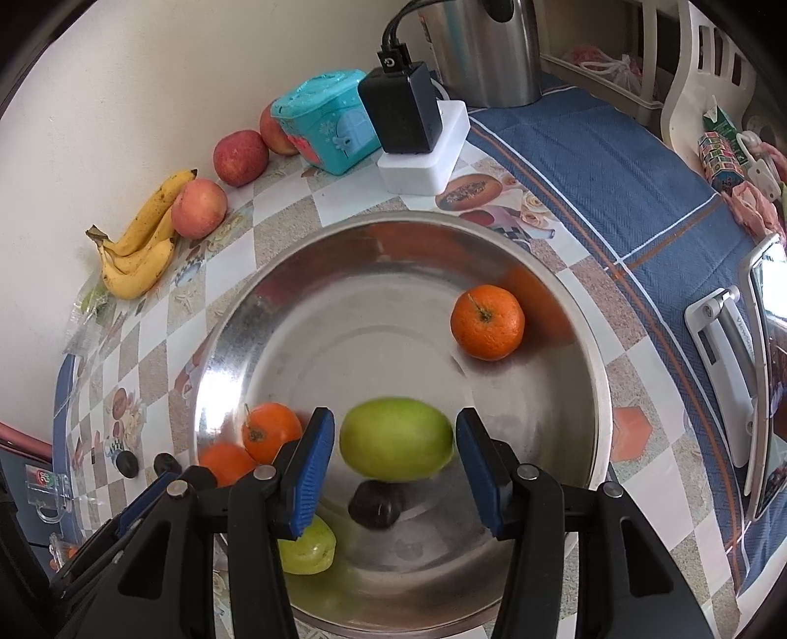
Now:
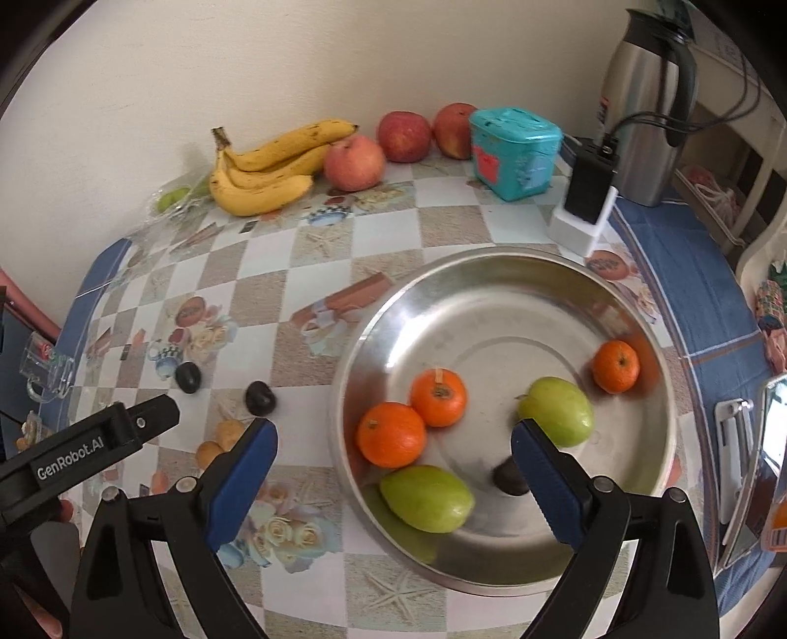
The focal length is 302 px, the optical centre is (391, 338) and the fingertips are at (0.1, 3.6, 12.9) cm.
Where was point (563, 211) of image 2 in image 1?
[386, 155]
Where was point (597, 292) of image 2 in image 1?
[437, 236]
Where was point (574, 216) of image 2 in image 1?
[402, 155]
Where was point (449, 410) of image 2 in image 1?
[266, 450]
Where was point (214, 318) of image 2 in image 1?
[133, 404]
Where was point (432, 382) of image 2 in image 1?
[246, 427]
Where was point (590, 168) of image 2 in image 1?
[385, 92]
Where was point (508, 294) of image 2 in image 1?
[340, 283]
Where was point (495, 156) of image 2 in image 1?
[301, 137]
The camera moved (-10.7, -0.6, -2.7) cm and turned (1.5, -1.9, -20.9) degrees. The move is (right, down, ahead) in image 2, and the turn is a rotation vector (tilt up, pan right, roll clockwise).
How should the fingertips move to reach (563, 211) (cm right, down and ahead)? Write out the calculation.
Same point in image 1: (386, 155)
Lens distortion: too large to triangulate
Estimated depth ≈ 23.0 cm
Right of the camera ≈ 16.0 cm
Down from the camera ≈ -11.8 cm
Offset = (right, down, depth) - fingertips = (16.0, -11.8, 23.0) - (0.1, 3.6, 12.9) = (15.9, -15.4, 10.1) cm
Would closing now pinch that exact spot? no
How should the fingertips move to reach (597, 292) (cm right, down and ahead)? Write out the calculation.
Same point in image 1: (437, 236)
Lens distortion: too large to triangulate
Estimated depth ≈ 18.9 cm
Right of the camera ≈ 15.6 cm
Down from the camera ≈ -3.5 cm
Offset = (right, down, depth) - fingertips = (15.6, -3.5, 18.9) - (0.1, 3.6, 12.9) = (15.5, -7.1, 6.0) cm
Would closing now pinch that exact spot? no
